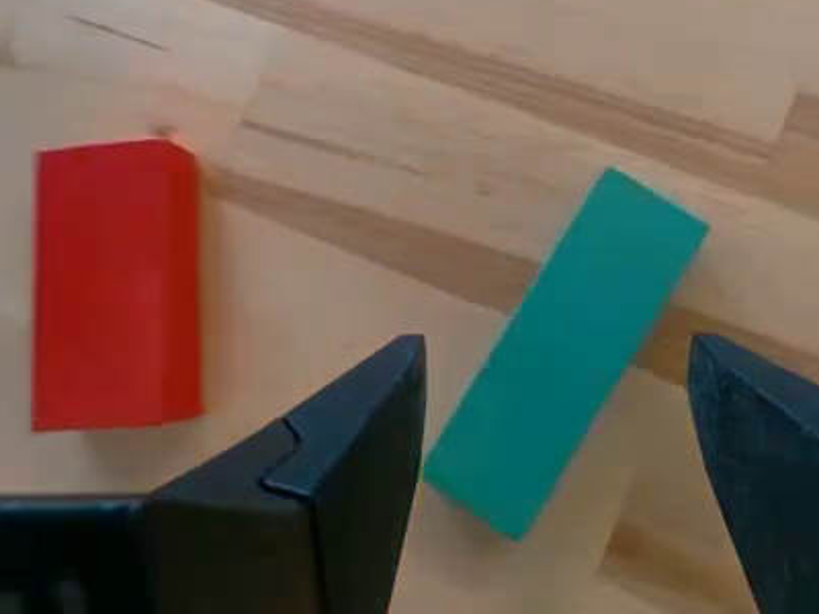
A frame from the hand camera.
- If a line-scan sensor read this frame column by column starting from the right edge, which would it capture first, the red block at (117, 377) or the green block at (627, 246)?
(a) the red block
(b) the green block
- b
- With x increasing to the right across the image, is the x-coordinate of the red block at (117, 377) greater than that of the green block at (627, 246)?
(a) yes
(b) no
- b
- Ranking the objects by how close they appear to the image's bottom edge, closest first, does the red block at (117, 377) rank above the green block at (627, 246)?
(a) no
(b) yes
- b
